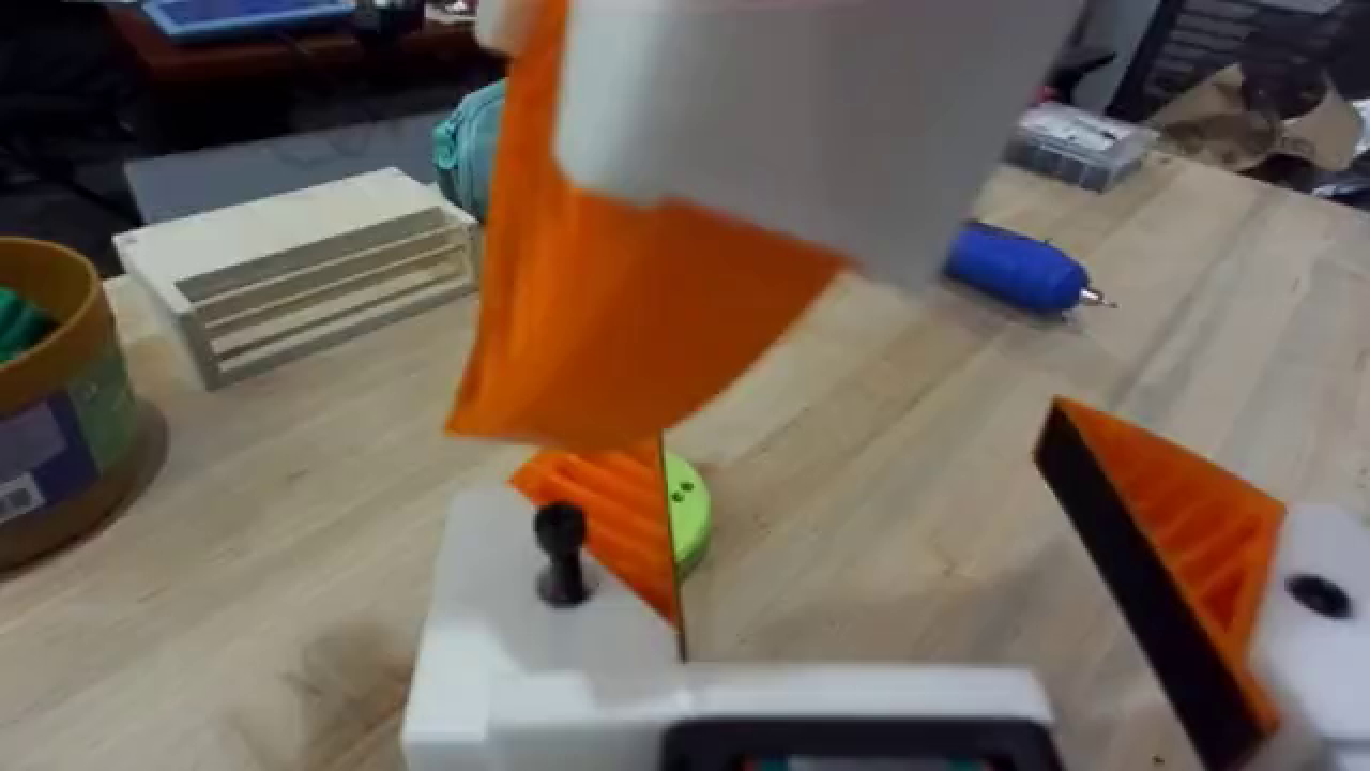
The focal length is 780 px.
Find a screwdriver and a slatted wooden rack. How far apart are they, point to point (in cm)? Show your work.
Screwdriver: at (1017, 262), depth ≈ 54.9 cm
Slatted wooden rack: at (300, 270), depth ≈ 47.4 cm
Gap across the image ≈ 46.9 cm
Depth gap = 54.9 − 47.4 = 7.5 cm
Total distance = √(gap across the image² + depth gap²) = √(46.9² + 7.5²) = 47.5 cm
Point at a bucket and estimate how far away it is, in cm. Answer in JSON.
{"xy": [52, 429], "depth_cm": 31.6}
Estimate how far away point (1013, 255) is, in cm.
55.2
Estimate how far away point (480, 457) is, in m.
0.41
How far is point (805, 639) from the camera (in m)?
0.34
